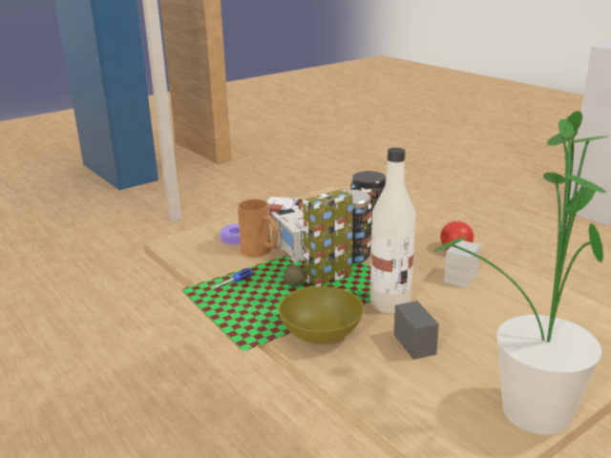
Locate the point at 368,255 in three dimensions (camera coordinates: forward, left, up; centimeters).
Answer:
(139.2, -13.5, -5.6)

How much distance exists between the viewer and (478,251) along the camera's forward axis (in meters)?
1.300

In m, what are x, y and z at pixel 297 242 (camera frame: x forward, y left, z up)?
(1.374, 0.017, -0.029)

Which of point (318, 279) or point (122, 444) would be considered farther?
point (122, 444)

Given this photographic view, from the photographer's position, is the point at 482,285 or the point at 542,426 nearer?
the point at 542,426

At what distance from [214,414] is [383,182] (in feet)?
3.331

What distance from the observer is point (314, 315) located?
118.9cm

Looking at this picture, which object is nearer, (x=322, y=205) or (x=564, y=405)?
(x=564, y=405)

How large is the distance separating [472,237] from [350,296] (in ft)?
1.202

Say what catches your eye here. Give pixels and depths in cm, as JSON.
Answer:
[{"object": "bottle", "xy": [392, 239], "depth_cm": 114.2}, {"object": "mug", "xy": [256, 228], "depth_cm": 139.5}, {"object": "block", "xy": [415, 329], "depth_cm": 105.5}]

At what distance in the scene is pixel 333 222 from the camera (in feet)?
4.143

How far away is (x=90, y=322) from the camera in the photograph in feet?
8.233

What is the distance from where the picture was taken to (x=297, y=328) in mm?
1078

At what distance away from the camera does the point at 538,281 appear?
51.27 inches

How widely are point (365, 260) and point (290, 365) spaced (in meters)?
0.371

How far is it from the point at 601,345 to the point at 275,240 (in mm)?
654

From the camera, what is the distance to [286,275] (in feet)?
4.203

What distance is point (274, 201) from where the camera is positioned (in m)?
1.628
